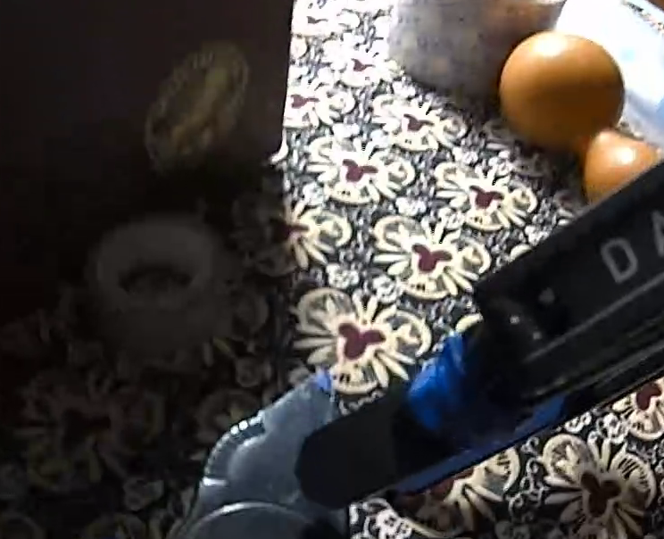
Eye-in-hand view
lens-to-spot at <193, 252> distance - 7.9 inches
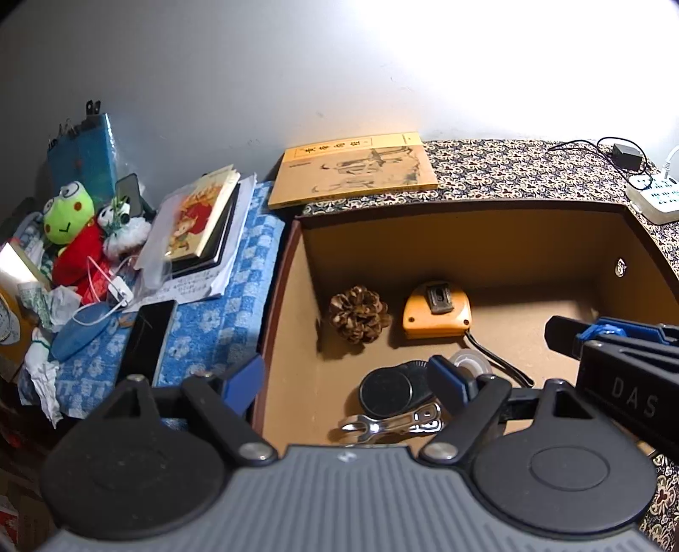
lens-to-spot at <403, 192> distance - 16.9 inches
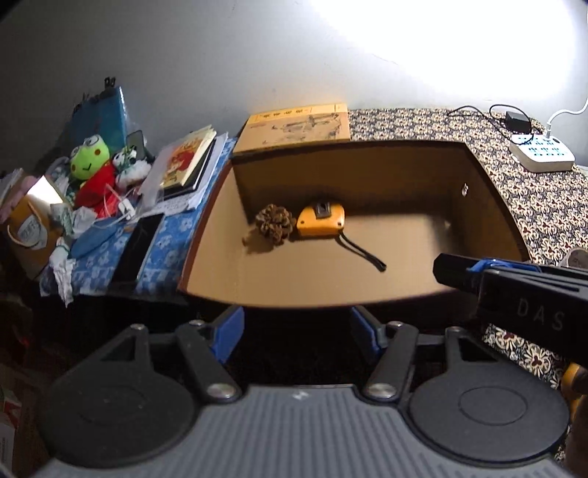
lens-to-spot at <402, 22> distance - 16.7 inches
